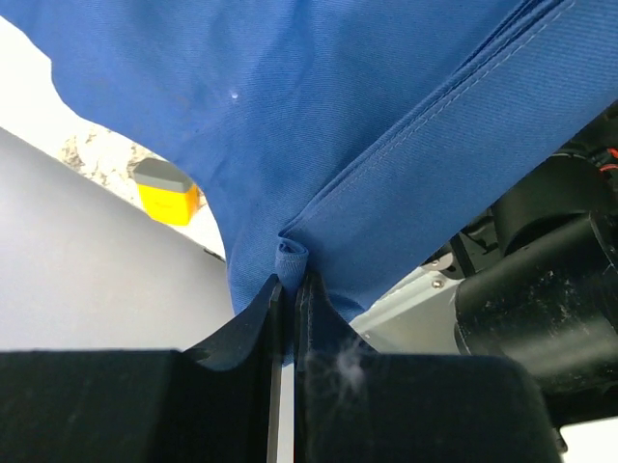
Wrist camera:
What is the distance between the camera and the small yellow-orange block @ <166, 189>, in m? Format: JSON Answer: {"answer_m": 0.288}
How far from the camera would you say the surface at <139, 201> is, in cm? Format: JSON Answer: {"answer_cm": 33.6}
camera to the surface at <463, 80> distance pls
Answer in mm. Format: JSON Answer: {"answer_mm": 99}
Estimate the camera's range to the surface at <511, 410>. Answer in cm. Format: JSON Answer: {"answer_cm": 3.0}
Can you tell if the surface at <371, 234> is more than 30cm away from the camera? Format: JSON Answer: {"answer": false}
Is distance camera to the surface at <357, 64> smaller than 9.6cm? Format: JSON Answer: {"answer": false}
